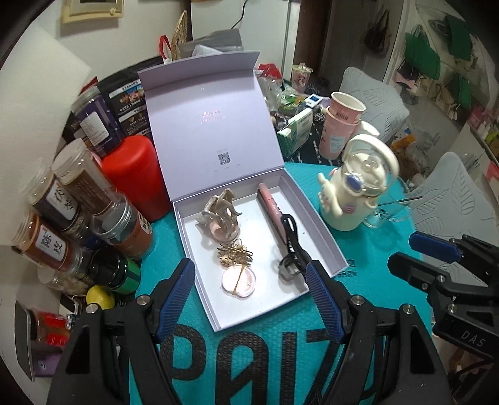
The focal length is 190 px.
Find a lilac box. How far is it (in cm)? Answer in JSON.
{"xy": [215, 140], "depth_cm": 31.9}
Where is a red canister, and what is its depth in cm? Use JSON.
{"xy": [132, 166], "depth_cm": 24.9}
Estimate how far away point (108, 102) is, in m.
0.231
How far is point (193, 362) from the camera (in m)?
0.224
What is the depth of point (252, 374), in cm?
21.8
